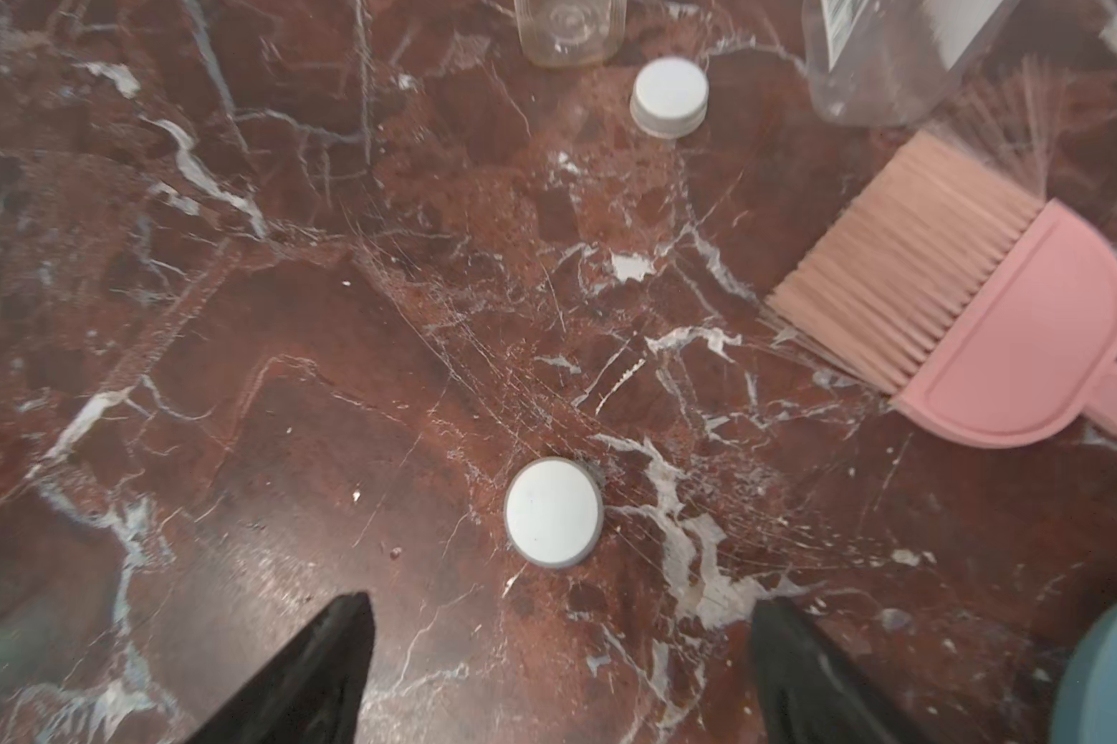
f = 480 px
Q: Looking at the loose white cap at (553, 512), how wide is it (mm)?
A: Approximately 40 millimetres
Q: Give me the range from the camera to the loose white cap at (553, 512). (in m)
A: Approximately 0.193 metres
